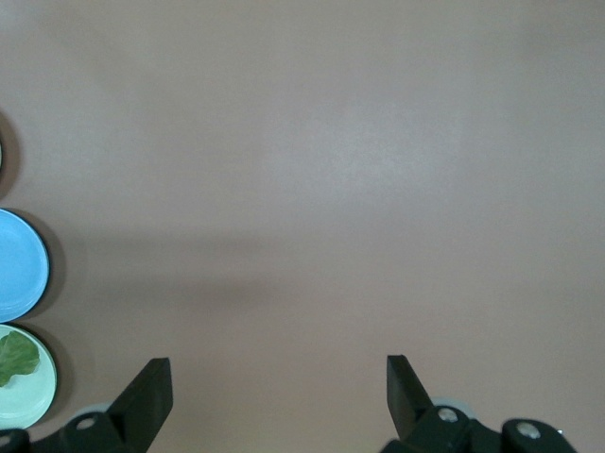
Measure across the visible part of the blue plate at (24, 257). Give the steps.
True span: about 15.8 cm
Edge pixels: (24, 221), (24, 313)
Span in pixels = 313 - 221 = 92 px
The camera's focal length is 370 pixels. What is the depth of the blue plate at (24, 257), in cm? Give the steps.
Depth = focal length * true span / span in pixels = 370 * 15.8 / 92 = 63.5 cm
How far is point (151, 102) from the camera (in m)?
0.603
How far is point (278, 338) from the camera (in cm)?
64.6
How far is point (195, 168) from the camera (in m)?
0.615
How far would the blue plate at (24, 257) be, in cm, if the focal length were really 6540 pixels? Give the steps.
Depth = focal length * true span / span in pixels = 6540 * 15.8 / 92 = 1123.2 cm
